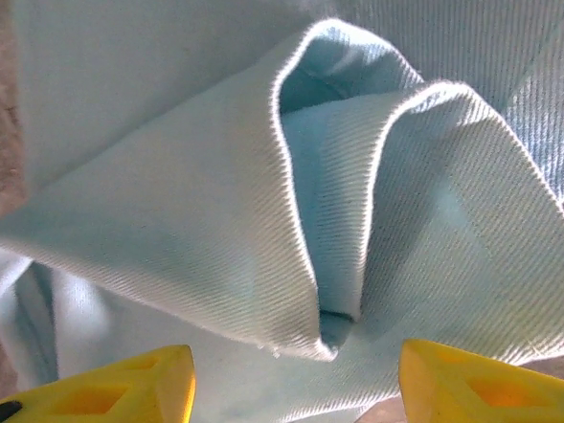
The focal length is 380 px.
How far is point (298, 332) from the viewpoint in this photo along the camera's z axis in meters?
0.113

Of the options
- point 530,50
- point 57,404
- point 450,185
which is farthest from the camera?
point 450,185

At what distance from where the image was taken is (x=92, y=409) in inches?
2.86

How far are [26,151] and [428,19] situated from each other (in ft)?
0.740

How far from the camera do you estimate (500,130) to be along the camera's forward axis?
10.2 centimetres

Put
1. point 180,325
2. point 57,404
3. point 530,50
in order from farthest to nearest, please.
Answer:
point 180,325 > point 530,50 > point 57,404

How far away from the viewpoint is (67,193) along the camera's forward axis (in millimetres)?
179

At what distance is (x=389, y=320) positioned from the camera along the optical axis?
0.128 m

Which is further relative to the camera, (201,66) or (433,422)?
(201,66)

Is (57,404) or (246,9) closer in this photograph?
(57,404)

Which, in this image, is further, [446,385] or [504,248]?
[504,248]

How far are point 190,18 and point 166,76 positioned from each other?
25mm

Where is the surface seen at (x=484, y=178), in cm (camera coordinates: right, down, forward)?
(5.9, -1.0, 10.7)

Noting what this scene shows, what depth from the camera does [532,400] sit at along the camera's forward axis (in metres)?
0.063

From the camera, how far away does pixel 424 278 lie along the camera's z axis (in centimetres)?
11.9

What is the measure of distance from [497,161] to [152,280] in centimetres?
12.2

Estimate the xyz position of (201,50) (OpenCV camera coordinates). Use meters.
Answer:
(-0.030, -0.059, 0.139)

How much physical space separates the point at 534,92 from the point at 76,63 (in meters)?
0.182

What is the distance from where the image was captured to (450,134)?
4.25 inches

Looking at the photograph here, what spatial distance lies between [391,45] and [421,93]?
0.021 meters

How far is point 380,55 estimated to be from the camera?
0.356 ft

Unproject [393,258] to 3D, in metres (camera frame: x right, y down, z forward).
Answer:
(0.037, 0.016, 0.124)

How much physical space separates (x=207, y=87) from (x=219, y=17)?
2.5 cm
